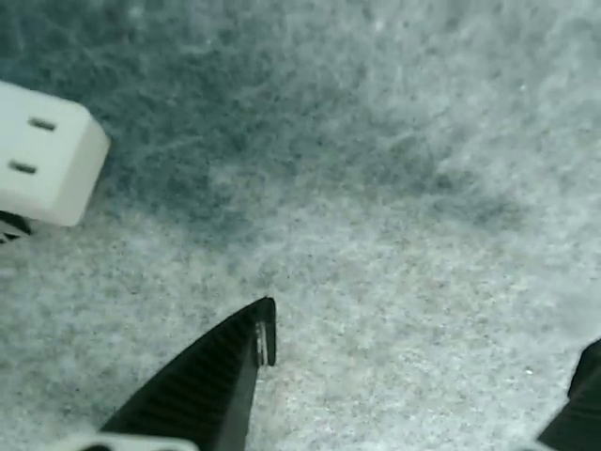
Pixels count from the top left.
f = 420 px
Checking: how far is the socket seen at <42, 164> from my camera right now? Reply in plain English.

Approximately 3.9 in.

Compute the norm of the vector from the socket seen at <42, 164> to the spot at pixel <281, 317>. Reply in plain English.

Roughly 3.3 in.

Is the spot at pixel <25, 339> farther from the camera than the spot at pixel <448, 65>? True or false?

True.

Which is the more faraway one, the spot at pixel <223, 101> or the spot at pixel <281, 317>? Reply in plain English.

The spot at pixel <281, 317> is further away.

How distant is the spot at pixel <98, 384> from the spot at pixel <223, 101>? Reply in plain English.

4.6 in or so.

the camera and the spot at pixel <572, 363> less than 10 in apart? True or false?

True.

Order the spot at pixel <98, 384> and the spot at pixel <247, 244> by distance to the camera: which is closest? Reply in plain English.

The spot at pixel <247, 244> is closer to the camera.

